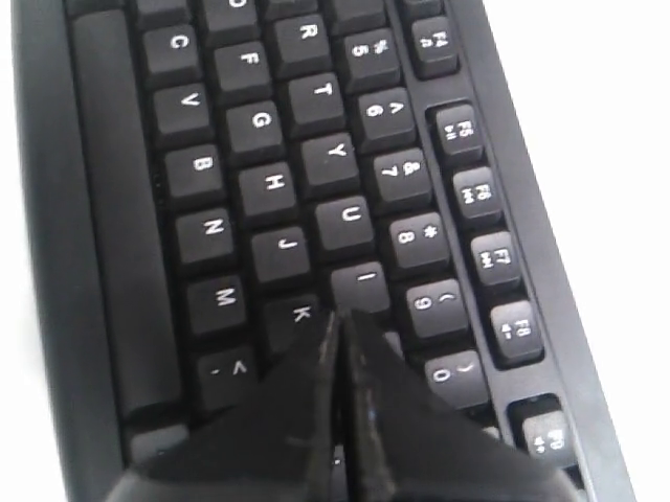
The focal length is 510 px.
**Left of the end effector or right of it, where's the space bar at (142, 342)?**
left

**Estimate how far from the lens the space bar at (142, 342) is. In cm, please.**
13.6

